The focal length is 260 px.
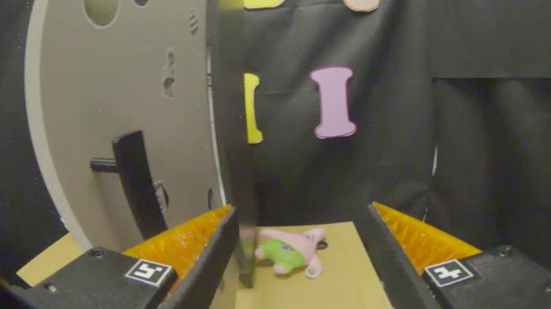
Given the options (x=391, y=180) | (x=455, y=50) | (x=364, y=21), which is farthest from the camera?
(x=391, y=180)

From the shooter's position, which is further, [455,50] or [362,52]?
[362,52]

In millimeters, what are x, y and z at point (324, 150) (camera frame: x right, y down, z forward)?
(191, -17, 1019)

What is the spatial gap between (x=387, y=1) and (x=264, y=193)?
3.427ft

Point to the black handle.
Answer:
(136,179)

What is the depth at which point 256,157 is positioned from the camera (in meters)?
1.044

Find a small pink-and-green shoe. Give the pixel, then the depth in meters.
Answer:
(292, 251), 0.707 meters

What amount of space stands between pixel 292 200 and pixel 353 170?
0.974 feet

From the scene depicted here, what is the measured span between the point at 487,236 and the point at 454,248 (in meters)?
0.946

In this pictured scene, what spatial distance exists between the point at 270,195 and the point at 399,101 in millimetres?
691

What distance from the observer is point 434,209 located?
100.9cm

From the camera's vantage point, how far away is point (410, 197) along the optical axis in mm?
1074

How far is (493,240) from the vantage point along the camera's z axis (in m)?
0.641

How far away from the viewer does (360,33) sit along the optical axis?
85.5 cm

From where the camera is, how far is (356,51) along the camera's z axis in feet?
2.879

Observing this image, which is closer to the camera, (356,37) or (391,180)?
(356,37)

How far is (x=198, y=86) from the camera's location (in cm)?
40.4

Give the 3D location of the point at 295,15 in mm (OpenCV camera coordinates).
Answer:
(67, -602, 858)

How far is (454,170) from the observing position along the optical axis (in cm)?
86.0

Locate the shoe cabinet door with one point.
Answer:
(132,80)
